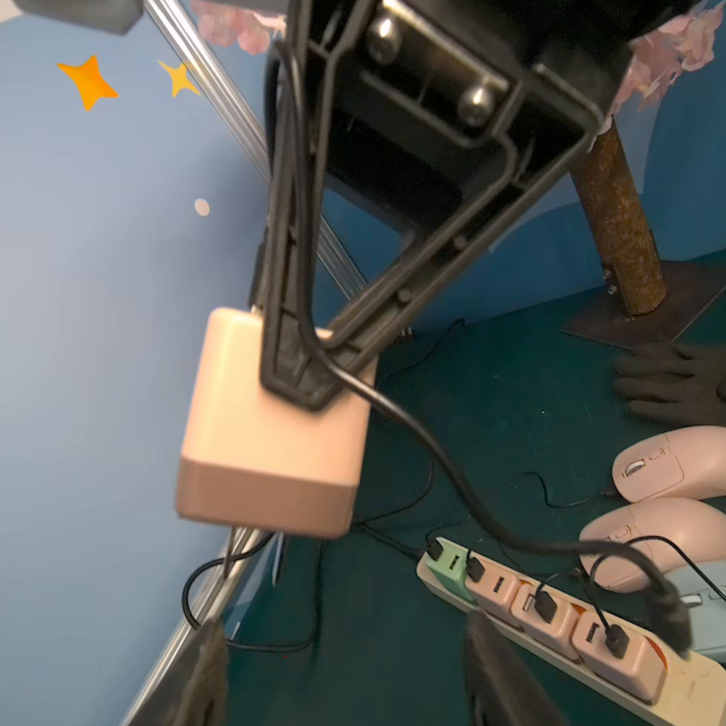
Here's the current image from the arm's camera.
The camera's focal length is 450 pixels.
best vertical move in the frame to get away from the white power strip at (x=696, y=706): up
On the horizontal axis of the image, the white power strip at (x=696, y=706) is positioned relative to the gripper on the right.
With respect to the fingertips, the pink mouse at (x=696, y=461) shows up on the right side of the frame.
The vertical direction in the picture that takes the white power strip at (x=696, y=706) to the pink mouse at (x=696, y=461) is up.
